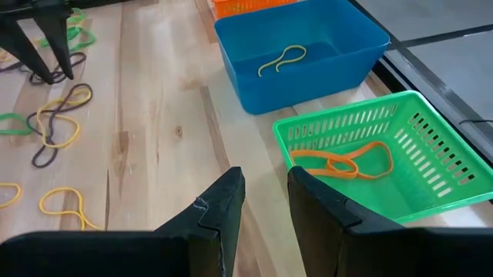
- I need to line up with the blue basket seen at 308,46. How far sideways?
- Something like 8.6 cm right.
- Along the line the hand is pointing, how far ahead of the fingertips does the blue basket seen at 308,46 lie?
- Looks like 31.3 cm.
- tcp to the green basket seen at 431,155 along the approach axis, how far
- 11.7 cm in the pointing direction.
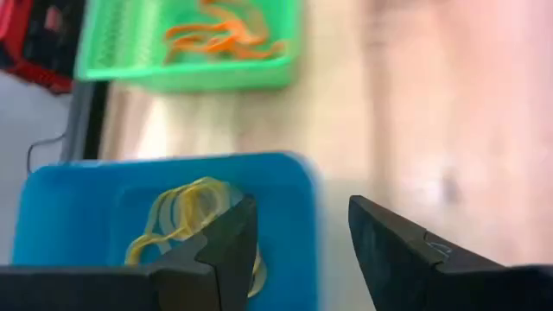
- I need to line up with the blue basket seen at 86,199. How far sideways?
- Something like 15.3 cm left.
- Along the line the hand is pointing, how far ahead of the fingertips does the blue basket seen at 86,199 lie?
- Looks like 8.6 cm.
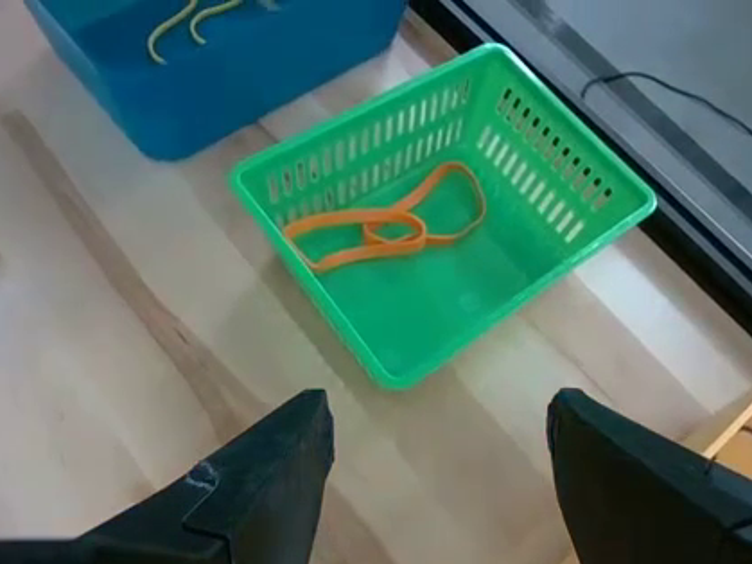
- I need to line up with the green basket seen at 541,164. How far sideways?
- Something like 6.2 cm right.
- Along the line the hand is pointing, how far ahead of the fingertips does the green basket seen at 541,164 lie?
- Looks like 20.3 cm.
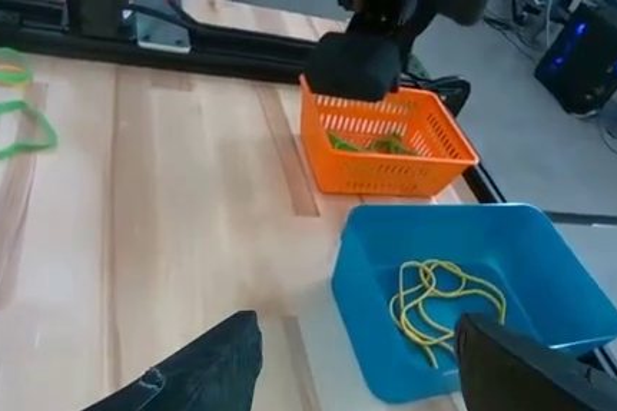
- I need to line up with the blue plastic basket seen at 538,258. How far sideways?
- Something like 17.0 cm right.
- Along the line the hand is pointing, how far ahead of the fingertips does the blue plastic basket seen at 538,258 lie?
- Looks like 26.3 cm.
